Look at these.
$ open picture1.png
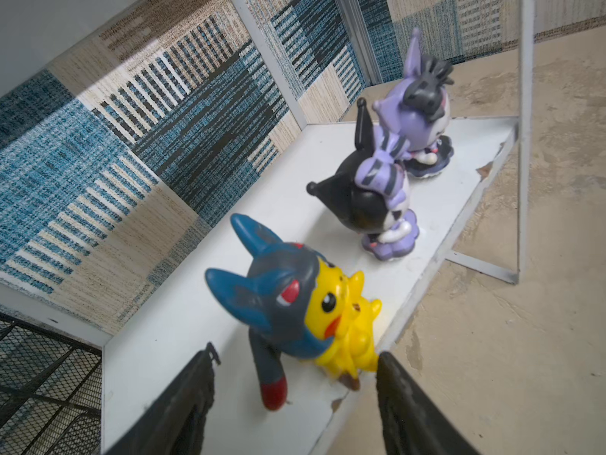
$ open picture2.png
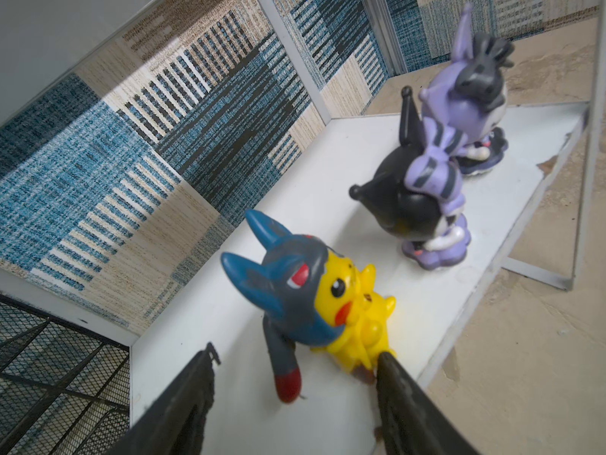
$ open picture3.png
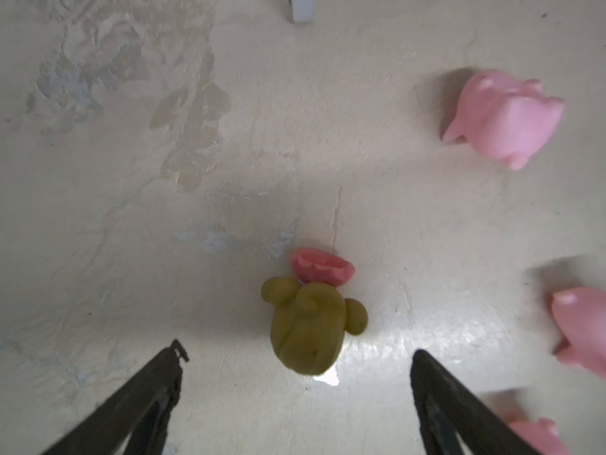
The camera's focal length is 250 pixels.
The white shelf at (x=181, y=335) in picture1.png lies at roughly 0.180 metres from the camera.
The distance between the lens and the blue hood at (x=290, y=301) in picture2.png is 0.080 metres.
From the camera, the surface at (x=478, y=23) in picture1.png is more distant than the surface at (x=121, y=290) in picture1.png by 0.104 metres.
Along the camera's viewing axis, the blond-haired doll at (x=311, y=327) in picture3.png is 0.111 metres out.
